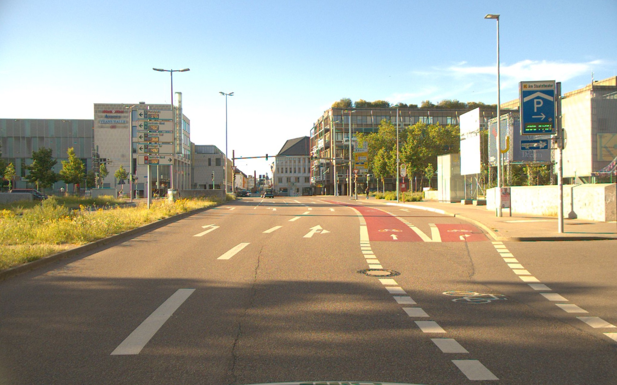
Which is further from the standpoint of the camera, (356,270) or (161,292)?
(356,270)

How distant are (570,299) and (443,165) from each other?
41914 millimetres

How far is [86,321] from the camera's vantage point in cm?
584

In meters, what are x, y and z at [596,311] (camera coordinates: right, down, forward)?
(3.55, 1.47, 6.51)

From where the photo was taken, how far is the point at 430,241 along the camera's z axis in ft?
46.1

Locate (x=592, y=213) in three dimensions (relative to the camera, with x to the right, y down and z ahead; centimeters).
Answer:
(1179, 98, 2196)

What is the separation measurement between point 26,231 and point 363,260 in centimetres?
800

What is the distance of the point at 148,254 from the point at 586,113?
72.4 m

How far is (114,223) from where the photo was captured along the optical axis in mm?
15882

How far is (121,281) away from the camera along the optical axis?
8.26 metres

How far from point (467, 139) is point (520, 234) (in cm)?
2773

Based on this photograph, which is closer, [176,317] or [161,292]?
[176,317]

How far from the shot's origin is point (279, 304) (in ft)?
22.2

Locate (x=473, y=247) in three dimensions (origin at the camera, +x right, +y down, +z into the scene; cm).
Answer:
(396, 136, 1282)

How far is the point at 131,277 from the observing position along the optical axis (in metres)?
8.55

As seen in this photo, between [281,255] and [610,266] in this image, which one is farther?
[281,255]

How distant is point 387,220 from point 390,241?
820 cm

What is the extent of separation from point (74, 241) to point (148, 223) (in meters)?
6.41

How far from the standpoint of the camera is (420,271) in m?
9.53

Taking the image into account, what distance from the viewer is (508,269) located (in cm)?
958

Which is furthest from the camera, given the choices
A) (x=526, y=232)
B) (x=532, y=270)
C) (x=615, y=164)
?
(x=615, y=164)

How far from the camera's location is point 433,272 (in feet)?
30.7

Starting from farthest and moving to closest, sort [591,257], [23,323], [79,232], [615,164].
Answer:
1. [615,164]
2. [79,232]
3. [591,257]
4. [23,323]
